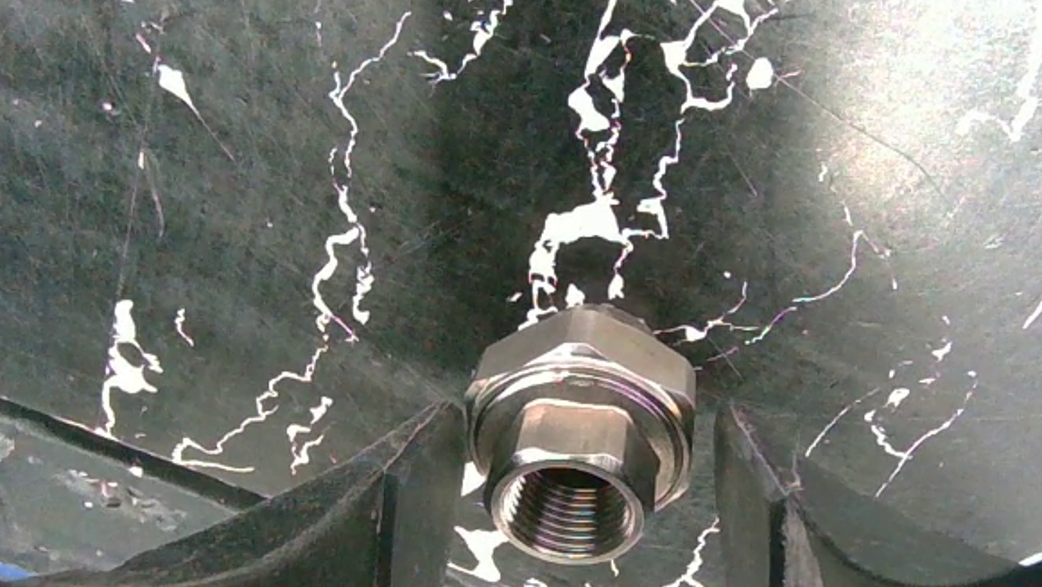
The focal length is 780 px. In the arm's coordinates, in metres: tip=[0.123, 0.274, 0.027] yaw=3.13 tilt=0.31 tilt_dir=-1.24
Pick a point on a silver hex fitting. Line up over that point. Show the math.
Silver hex fitting: at (578, 394)
Where the gripper would land: (584, 421)
Offset right in the picture: about 0.003 m
Offset up in the picture: about 0.023 m
Picture right, in the arm's axes = (cos(yaw), sin(yaw)) = (cos(3.13), sin(3.13)) = (-1.000, 0.012)
Picture up, in the arm's axes = (-sin(yaw), cos(yaw)) = (-0.012, -1.000)
Move = offset right * picture right + offset up * picture up = 0.003 * (-1.000, 0.012) + 0.023 * (-0.012, -1.000) = (-0.003, -0.023) m
Goal = tip + move = (0.123, 0.274) + (-0.003, -0.023) = (0.120, 0.251) m
Distance to move = sqrt((-0.003)^2 + (-0.023)^2) = 0.023 m
Lined up to begin with (within 0.02 m)? 0.023 >= 0.02, so no
